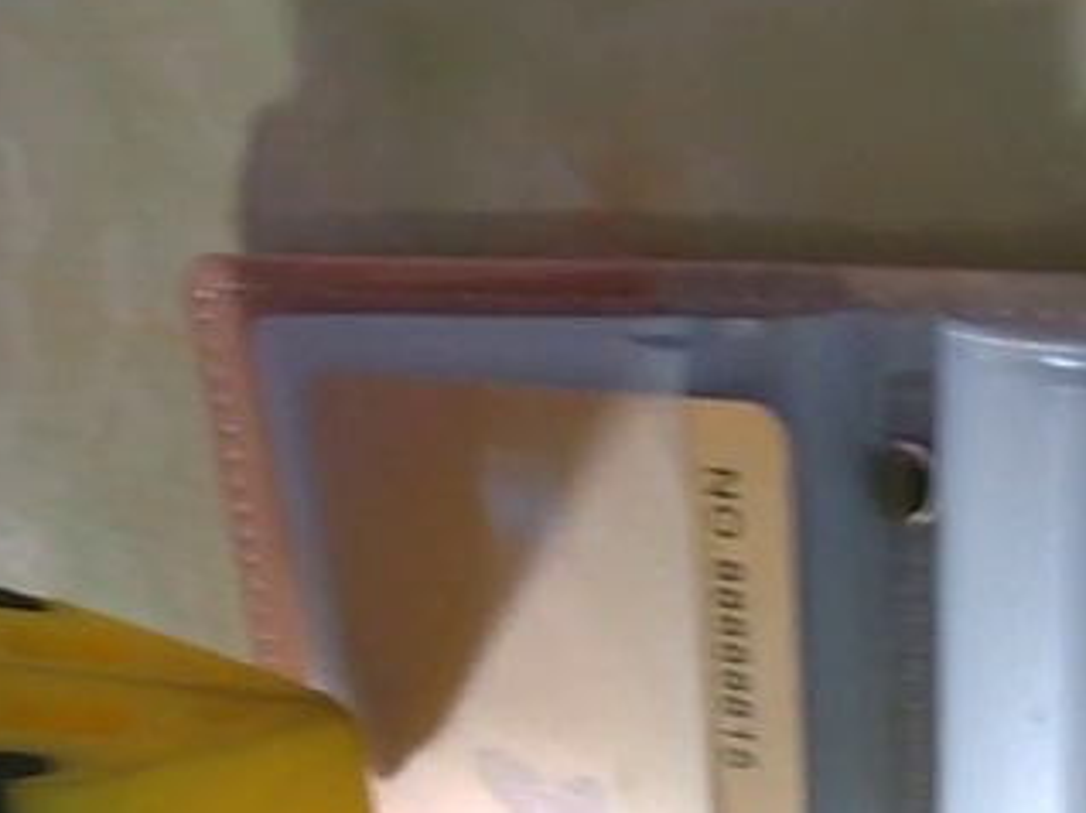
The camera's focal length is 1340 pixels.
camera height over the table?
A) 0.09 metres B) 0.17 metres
A) 0.09 metres

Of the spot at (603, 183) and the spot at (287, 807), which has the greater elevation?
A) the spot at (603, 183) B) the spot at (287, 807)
B) the spot at (287, 807)

